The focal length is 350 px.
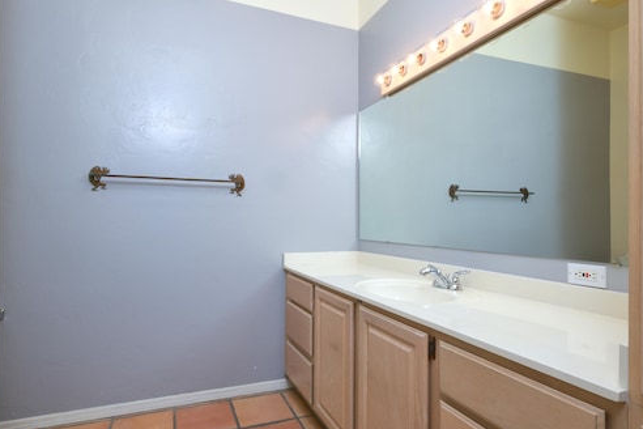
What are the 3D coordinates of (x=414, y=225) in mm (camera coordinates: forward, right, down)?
(1954, 510, 69)

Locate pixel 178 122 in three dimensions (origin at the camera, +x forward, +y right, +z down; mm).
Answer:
(1990, -838, -529)

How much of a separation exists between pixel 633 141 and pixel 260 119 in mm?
1872

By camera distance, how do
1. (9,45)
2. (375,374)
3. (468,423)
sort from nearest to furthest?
(468,423) → (375,374) → (9,45)

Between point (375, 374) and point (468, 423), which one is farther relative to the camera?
point (375, 374)

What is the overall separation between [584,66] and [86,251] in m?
2.31

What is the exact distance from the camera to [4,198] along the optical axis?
1647 mm

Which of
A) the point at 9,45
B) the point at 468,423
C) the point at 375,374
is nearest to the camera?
the point at 468,423

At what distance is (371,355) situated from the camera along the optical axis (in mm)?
1272

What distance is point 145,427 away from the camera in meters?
1.70

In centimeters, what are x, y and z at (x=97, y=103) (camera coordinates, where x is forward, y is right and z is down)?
(183, -122, -59)

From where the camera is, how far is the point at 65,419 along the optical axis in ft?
5.54

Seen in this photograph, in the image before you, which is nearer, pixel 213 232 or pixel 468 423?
pixel 468 423

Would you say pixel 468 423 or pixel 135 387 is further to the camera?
pixel 135 387

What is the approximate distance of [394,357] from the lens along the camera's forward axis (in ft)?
3.75

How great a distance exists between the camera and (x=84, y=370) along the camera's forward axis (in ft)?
5.73

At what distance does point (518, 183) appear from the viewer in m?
1.44

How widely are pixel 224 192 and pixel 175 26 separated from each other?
988mm

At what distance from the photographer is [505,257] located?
1447 mm

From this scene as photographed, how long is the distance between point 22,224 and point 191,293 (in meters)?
0.92

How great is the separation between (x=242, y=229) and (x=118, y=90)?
102 centimetres

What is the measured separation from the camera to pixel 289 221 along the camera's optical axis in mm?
2232

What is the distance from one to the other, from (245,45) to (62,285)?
5.73ft
